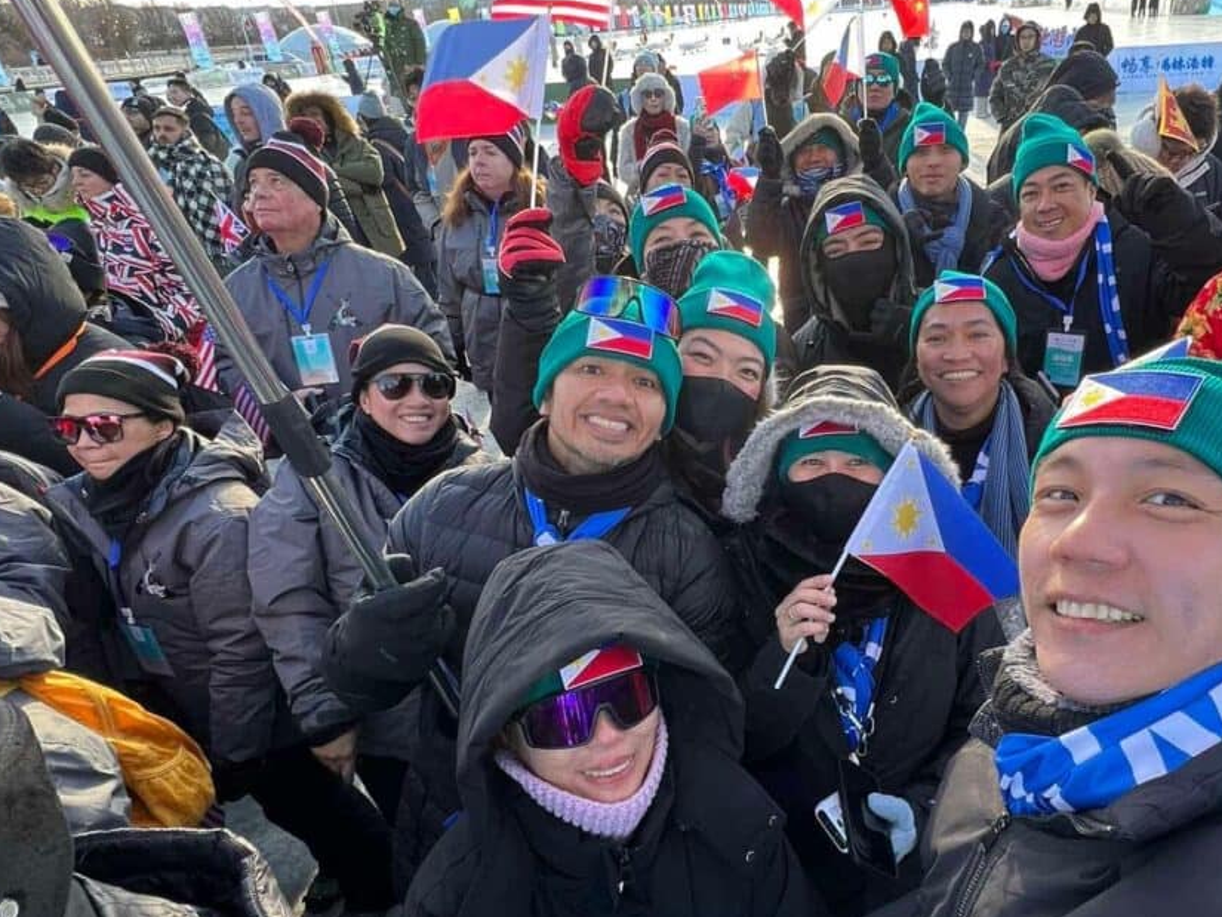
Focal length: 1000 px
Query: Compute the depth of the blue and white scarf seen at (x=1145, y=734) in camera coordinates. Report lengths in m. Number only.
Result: 0.73
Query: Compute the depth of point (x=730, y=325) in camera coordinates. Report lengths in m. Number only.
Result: 1.63
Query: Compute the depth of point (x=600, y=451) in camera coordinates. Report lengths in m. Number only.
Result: 1.36
